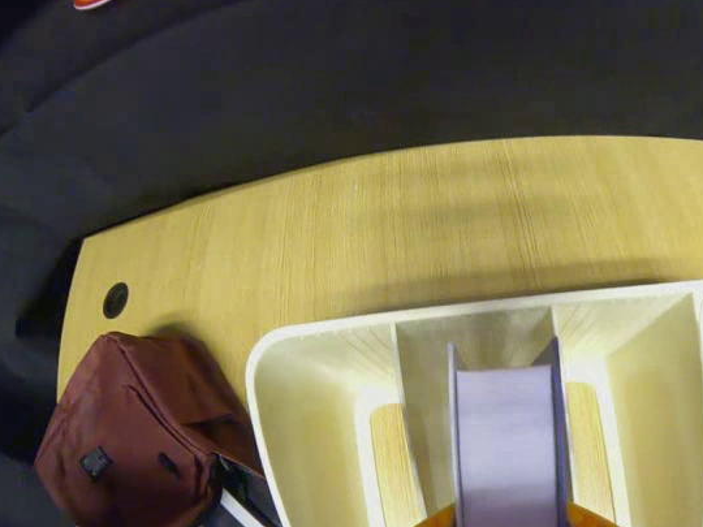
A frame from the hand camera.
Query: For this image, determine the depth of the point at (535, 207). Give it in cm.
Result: Roughly 40.5 cm
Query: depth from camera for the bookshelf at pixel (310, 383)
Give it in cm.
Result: Roughly 27.4 cm
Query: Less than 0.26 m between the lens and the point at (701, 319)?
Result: Yes
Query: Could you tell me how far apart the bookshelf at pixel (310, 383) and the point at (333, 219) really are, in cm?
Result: Roughly 24.4 cm
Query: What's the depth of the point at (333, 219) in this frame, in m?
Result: Roughly 0.470 m
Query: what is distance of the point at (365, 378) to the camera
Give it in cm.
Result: Roughly 31.2 cm
